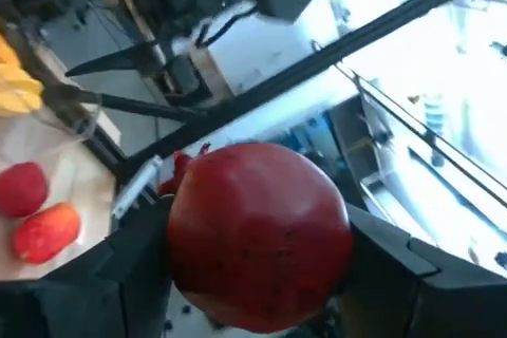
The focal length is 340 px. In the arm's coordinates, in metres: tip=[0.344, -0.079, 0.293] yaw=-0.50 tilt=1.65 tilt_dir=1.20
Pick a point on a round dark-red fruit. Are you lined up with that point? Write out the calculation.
Round dark-red fruit: at (259, 226)
Going straight down, the gripper lands: below the picture
Error right in the picture: about -0.005 m
Error up in the picture: about -0.026 m (measured parallel to the ground, though from here the point appears above the landing spot)
Picture right, in the arm's axes = (cos(yaw), sin(yaw)) = (cos(-0.50), sin(-0.50)) = (0.878, -0.479)
Picture up, in the arm's axes = (-sin(yaw), cos(yaw)) = (0.479, 0.878)
Move = error right * picture right + error up * picture up = -0.005 * (0.878, -0.479) + (-0.026) * (0.479, 0.878) = (-0.017, -0.020) m
Goal = tip + move = (0.344, -0.079) + (-0.017, -0.020) = (0.327, -0.099) m
Length of the move = sqrt((-0.017)^2 + (-0.020)^2) = 0.026 m
Lined up (within 0.02 m)? 0.026 >= 0.02, so no
